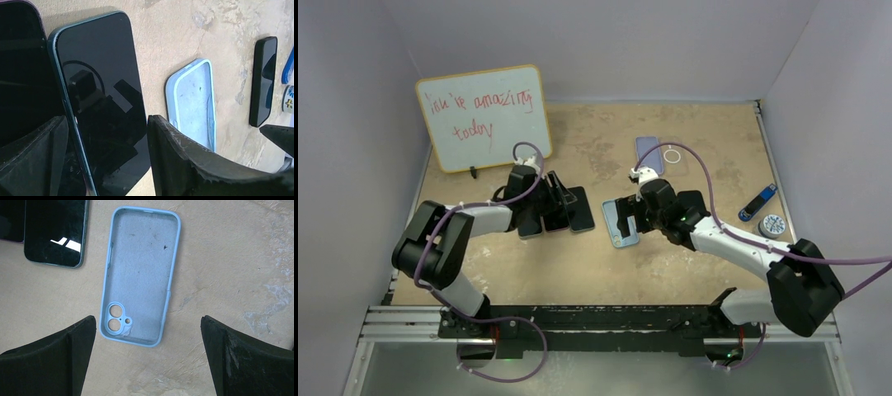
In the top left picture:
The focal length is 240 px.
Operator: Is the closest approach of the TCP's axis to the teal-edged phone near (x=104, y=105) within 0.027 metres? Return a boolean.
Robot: true
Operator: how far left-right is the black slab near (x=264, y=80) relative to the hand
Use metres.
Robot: 0.242 metres to the right
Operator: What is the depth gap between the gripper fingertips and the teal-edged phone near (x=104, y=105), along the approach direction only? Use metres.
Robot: 0.023 metres
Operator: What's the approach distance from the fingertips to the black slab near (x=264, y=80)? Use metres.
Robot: 0.181 metres
